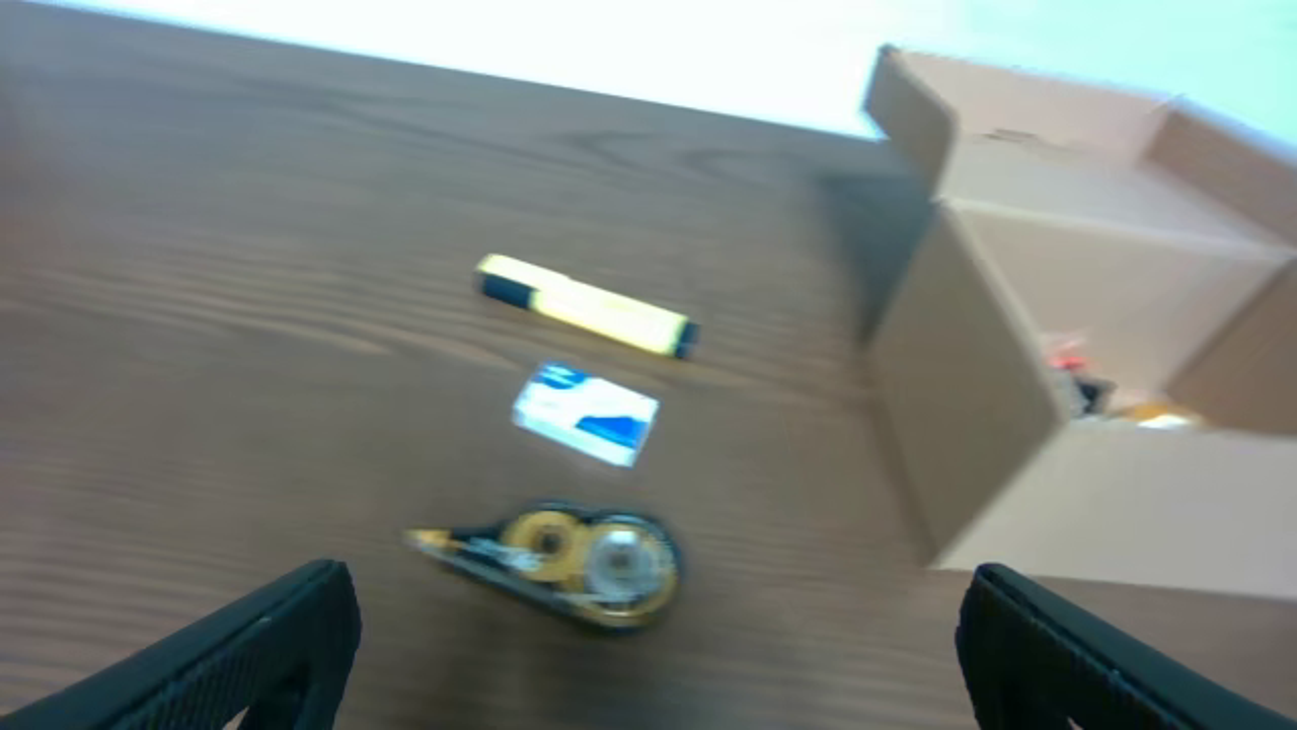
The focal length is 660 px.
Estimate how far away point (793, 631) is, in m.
0.245
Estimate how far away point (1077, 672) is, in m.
0.070
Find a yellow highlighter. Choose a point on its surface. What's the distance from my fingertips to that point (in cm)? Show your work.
Where the fingertips would meet: pixel (647, 599), depth ≈ 9.5 cm
Yellow highlighter: pixel (523, 284), depth ≈ 34.2 cm
Ahead = object depth − fingertip depth = 34.2 − 9.5 = 24.7 cm
Right of the fingertips ≈ -6.7 cm
Down from the fingertips ≈ -7.6 cm
Total distance = √(ahead² + right² + down²) = √(24.7² + (-6.7)² + (-7.6)²) = 26.7 cm
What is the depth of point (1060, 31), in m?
0.542
